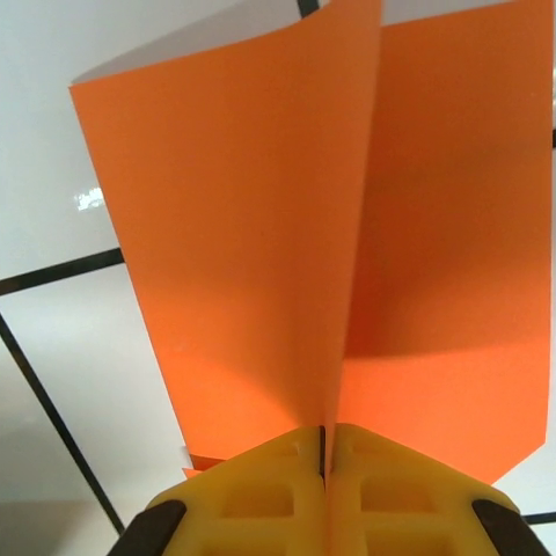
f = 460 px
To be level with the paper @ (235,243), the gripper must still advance 0.026 m.
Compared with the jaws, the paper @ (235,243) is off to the left.
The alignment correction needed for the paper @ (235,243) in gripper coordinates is 0.020 m to the left and 0.035 m up.
